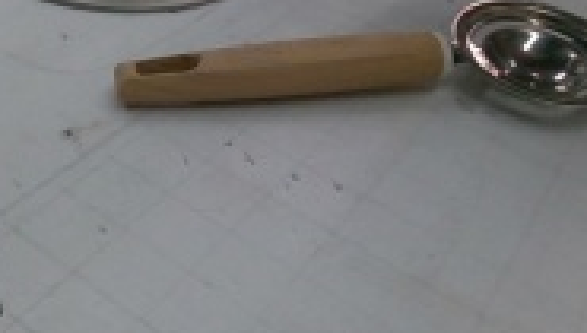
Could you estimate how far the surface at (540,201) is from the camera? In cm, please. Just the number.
23.5
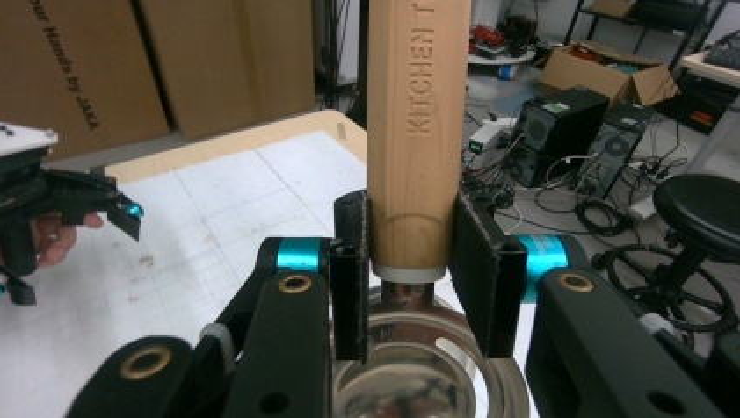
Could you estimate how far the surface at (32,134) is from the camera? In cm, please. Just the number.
30.5
